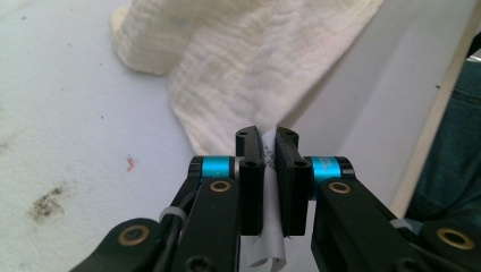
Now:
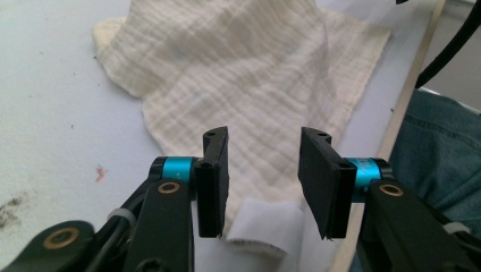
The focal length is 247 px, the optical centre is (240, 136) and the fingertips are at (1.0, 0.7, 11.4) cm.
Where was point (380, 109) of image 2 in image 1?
[423, 85]
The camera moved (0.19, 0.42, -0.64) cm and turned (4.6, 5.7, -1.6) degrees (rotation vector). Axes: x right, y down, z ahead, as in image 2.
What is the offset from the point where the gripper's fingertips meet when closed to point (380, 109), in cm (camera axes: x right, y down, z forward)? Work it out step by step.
Match in image 1: (423, 85)
Lens distortion: small
Corrected for the turn = (423, 85) rotated by (-4.6, -5.7, 1.6) degrees = (387, 112)
Parallax in x = 387 − 380 = 7 px, too small to triangulate
Estimated depth ≈ 20.3 cm
Right of the camera = (x − centre x) × depth / focal length = (380 − 240) × 20.3 / 247 = 11.5 cm
Down from the camera = (y − centre y) × depth / focal length = (109 − 136) × 20.3 / 247 = -2.2 cm
Offset = (right, down, depth) − fingertips = (11.5, -2.2, 20.3) − (1.0, 0.7, 11.4) = (10.5, -2.9, 8.9) cm
Would closing now pinch that exact spot? no
